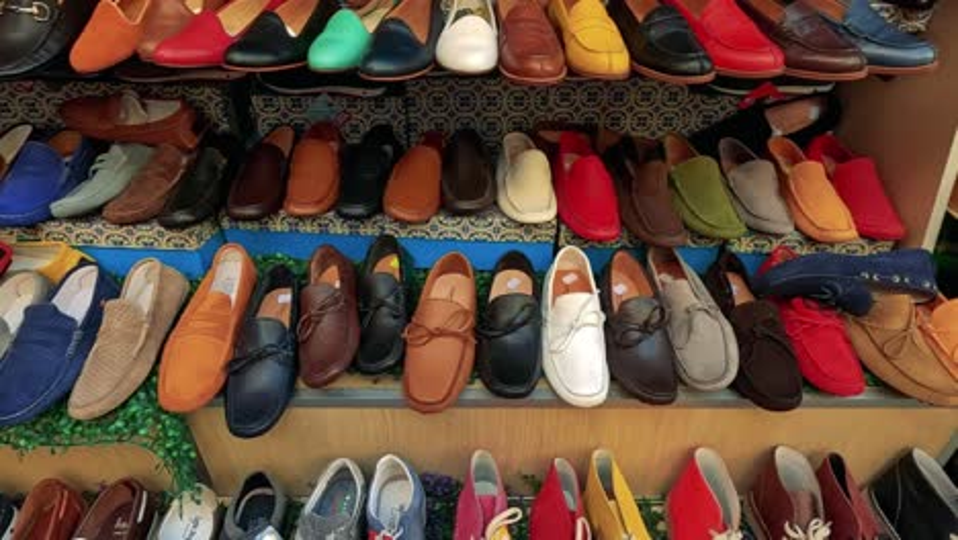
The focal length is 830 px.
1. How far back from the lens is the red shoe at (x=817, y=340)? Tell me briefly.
1.27 m or so.
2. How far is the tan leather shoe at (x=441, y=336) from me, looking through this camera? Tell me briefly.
1.23 m.
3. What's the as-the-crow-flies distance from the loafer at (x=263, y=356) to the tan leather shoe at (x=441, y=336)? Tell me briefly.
roughly 0.26 m
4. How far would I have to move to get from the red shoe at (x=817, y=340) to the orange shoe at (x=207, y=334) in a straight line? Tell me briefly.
Around 0.92 m, point to point.
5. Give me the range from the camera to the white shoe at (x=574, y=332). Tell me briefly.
Close to 1.25 m.
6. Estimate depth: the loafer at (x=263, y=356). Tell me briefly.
Estimated at 1.20 m.
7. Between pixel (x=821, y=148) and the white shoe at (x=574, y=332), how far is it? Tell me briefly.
Approximately 0.66 m.
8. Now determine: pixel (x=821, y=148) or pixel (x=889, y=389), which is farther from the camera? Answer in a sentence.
Pixel (x=821, y=148) is the farther one.
